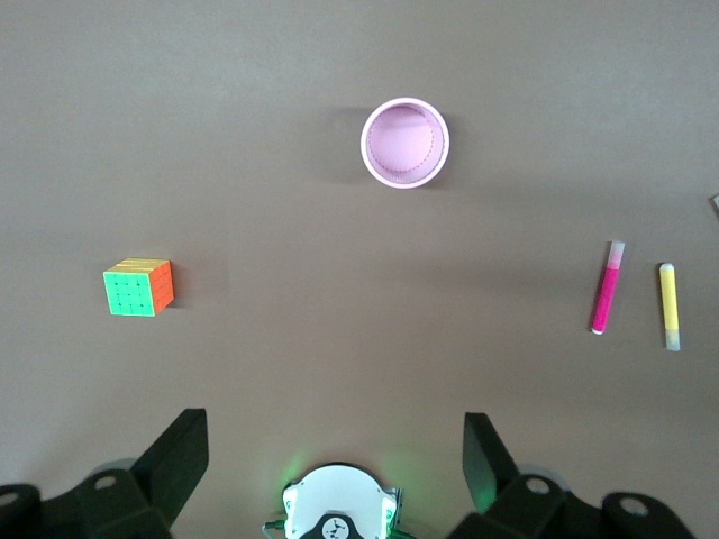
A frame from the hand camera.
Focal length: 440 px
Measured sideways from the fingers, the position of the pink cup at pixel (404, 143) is six centimetres to the right.
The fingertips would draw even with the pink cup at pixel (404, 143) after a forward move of thirty-eight centimetres.
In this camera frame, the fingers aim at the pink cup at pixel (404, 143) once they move up.
